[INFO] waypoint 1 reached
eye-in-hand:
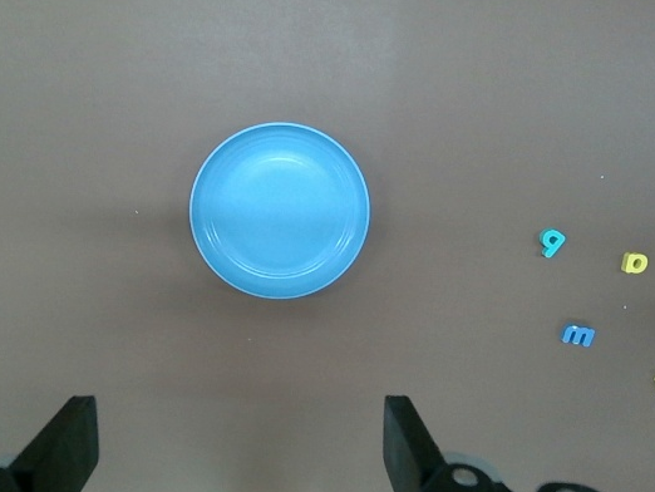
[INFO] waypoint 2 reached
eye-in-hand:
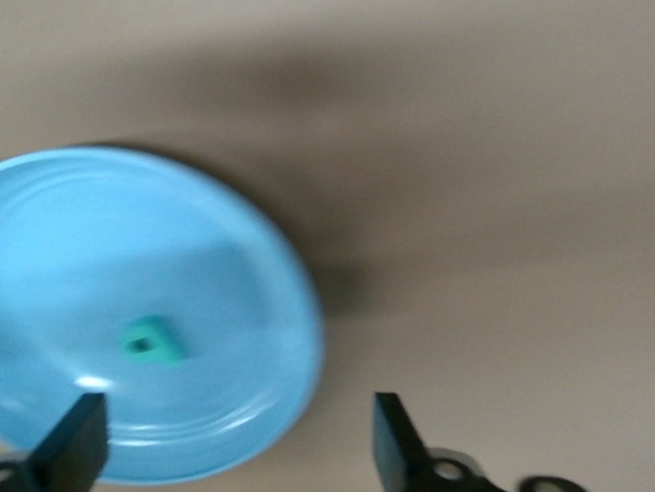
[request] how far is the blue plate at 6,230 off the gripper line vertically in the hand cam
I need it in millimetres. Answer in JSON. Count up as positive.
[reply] {"up_mm": 53}
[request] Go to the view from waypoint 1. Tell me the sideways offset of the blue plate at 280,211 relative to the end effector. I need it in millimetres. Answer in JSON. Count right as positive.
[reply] {"right_mm": 19}
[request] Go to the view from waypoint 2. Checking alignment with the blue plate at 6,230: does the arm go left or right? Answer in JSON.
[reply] {"answer": "left"}
